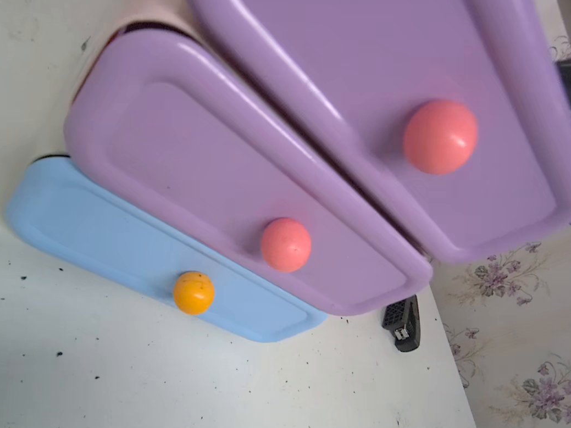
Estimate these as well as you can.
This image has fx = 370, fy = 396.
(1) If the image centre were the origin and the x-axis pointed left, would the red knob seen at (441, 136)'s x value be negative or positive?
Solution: Negative.
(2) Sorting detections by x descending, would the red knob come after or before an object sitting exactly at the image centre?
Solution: Before.
